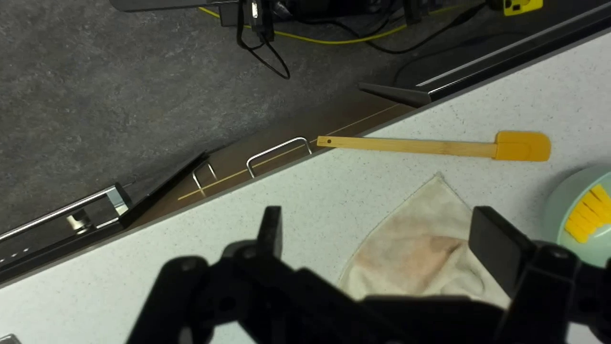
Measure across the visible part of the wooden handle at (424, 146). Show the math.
Actual size ~ 22.2 cm
Edges: (317, 142), (495, 150)
Apparent size = sqrt((495 - 317)**2 + (150 - 142)**2) = 178 px
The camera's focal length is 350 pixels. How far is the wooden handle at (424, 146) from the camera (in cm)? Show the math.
Distance from the camera = focal length * actual size / apparent size = 350 * 22.2 / 178 = 43.7 cm
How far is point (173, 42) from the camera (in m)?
1.196
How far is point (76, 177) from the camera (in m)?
1.334
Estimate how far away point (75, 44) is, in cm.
118.9
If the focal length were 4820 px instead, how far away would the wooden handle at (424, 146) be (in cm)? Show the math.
Distance from the camera = focal length * actual size / apparent size = 4820 * 22.2 / 178 = 601.1 cm
